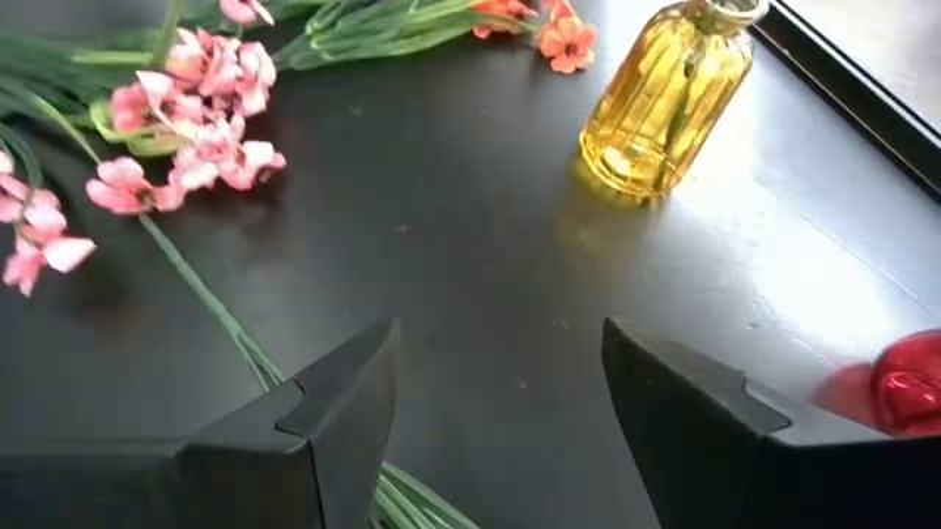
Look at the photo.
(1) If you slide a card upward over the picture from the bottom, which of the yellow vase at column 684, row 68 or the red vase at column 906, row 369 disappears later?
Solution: The yellow vase.
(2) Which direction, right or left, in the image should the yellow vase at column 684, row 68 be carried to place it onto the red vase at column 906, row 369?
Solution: Right.
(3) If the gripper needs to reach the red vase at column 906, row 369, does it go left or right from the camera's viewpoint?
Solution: Right.
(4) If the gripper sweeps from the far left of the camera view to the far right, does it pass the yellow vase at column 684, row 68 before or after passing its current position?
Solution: After.
